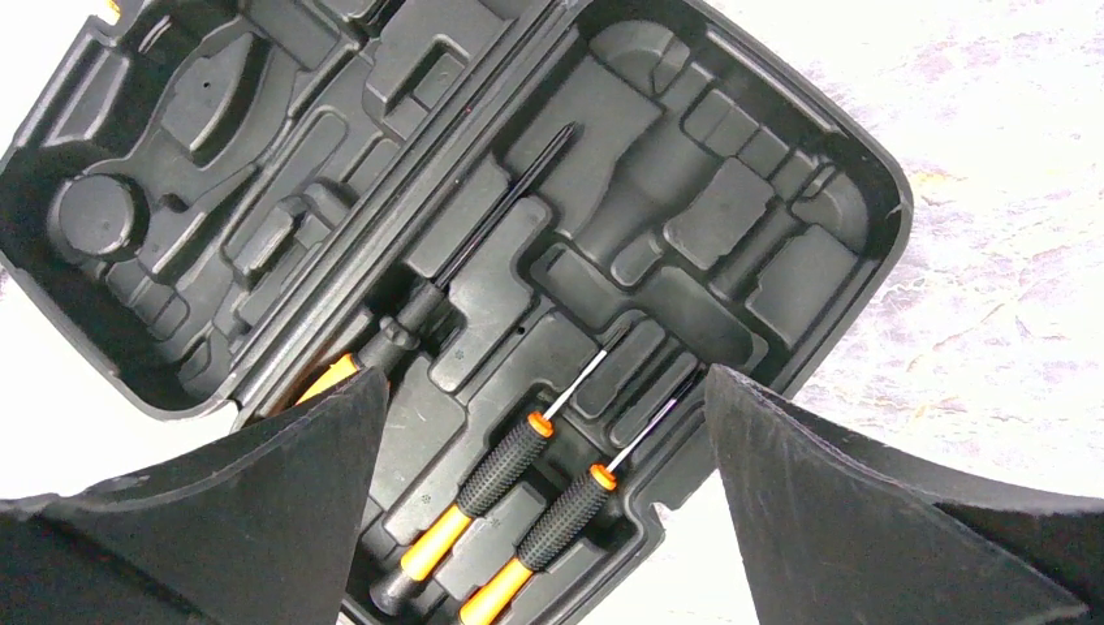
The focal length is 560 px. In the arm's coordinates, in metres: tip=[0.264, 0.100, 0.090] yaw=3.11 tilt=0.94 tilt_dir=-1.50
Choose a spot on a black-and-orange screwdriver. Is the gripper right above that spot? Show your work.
Black-and-orange screwdriver: at (496, 474)
Spot straight below the gripper: (567, 369)
Gap right in the picture ≈ -0.026 m
Gap up in the picture ≈ -0.038 m
Picture right, in the arm's axes = (cos(yaw), sin(yaw)) = (cos(3.11), sin(3.11)) = (-1.000, 0.032)
Picture up, in the arm's axes = (-sin(yaw), cos(yaw)) = (-0.032, -1.000)
Move = gap right * picture right + gap up * picture up = -0.026 * (-1.000, 0.032) + (-0.038) * (-0.032, -1.000) = (0.027, 0.037) m
New position = tip + move = (0.264, 0.100) + (0.027, 0.037) = (0.291, 0.137) m
Distance to move = sqrt(0.027^2 + 0.037^2) = 0.046 m
Lined up (within 0.02 m)? 0.046 >= 0.02, so no
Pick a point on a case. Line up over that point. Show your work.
Case: at (270, 149)
Spot straight below the gripper: (567, 369)
Gap right in the picture ≈ -0.130 m
Gap up in the picture ≈ 0.093 m
Picture right, in the arm's axes = (cos(yaw), sin(yaw)) = (cos(3.11), sin(3.11)) = (-1.000, 0.032)
Picture up, in the arm's axes = (-sin(yaw), cos(yaw)) = (-0.032, -1.000)
Move = gap right * picture right + gap up * picture up = -0.130 * (-1.000, 0.032) + 0.093 * (-0.032, -1.000) = (0.127, -0.097) m
New position = tip + move = (0.264, 0.100) + (0.127, -0.097) = (0.391, 0.003) m
Distance to move = sqrt(0.127^2 + (-0.097)^2) = 0.160 m
Lined up before moving (within 0.02 m)? 0.160 >= 0.02, so no
